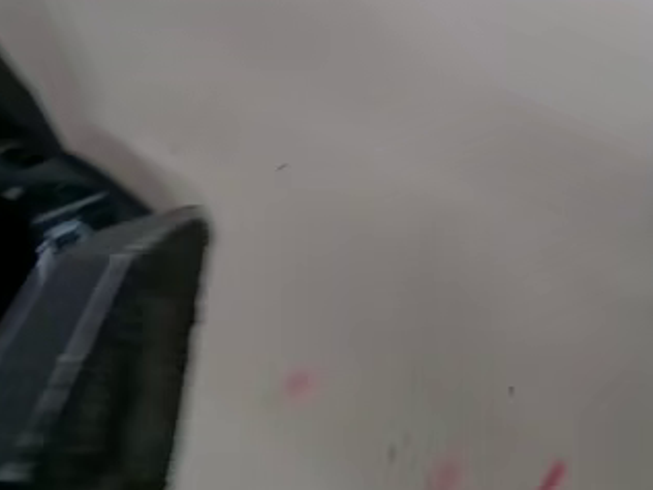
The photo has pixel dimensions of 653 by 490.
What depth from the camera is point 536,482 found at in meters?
0.154

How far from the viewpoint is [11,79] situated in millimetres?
193

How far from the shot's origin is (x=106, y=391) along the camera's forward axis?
0.067m

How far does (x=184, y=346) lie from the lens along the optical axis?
3.66 inches

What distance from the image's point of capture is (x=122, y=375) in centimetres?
7.1

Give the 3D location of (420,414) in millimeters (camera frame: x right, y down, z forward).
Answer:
(19, 34, 166)

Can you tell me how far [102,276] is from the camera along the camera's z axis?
7.3 cm

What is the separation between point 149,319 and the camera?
0.078m

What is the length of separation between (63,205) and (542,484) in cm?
11.5

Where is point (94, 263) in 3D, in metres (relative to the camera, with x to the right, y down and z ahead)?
(-0.021, 0.002, 0.076)

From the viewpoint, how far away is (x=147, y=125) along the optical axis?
21.5cm

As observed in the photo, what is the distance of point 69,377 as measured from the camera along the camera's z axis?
6.2cm

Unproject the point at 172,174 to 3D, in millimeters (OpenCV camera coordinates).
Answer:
(-39, -18, 207)
